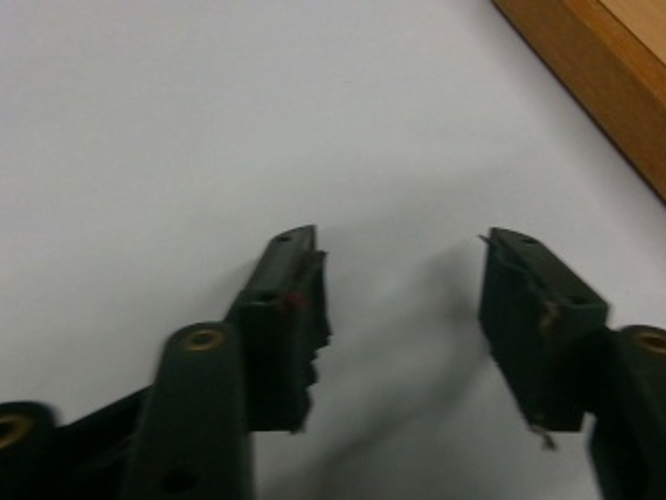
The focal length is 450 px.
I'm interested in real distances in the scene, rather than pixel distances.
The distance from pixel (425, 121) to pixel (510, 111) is 2.7 centimetres.
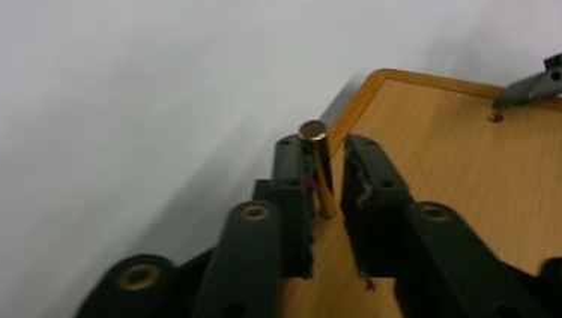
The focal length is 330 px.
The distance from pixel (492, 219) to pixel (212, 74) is 12.8 centimetres.
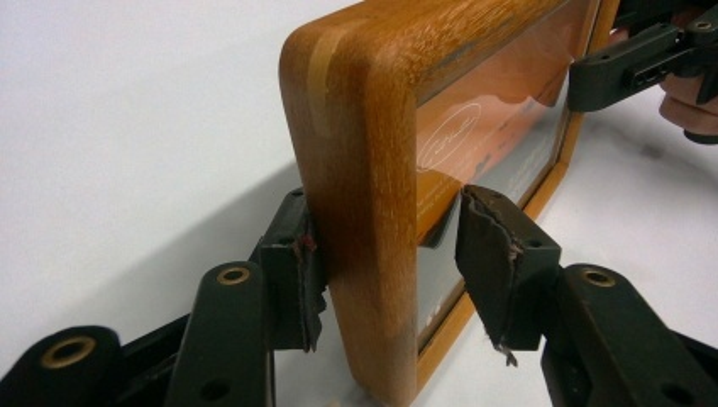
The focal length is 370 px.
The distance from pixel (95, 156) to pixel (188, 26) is 11.6 centimetres.
